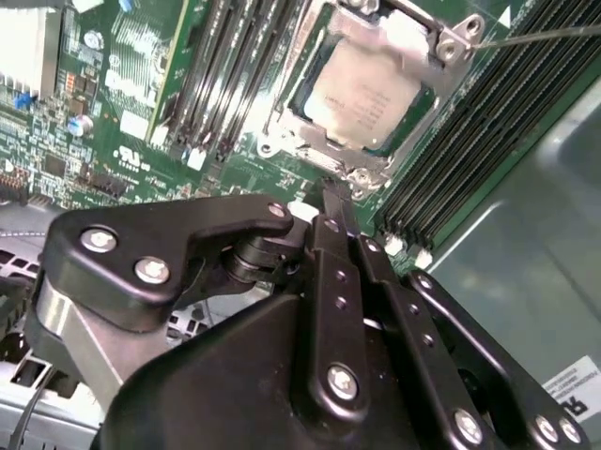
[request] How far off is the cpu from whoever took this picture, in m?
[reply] Roughly 0.17 m.
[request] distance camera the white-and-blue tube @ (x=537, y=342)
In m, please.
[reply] I'd need a view that shows the white-and-blue tube, and this one doesn't.
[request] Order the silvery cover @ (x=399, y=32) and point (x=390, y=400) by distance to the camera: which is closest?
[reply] Point (x=390, y=400) is nearer the lens.
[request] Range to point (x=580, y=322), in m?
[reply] It's about 0.13 m away.
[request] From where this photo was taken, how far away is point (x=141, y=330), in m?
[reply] Maybe 0.07 m.
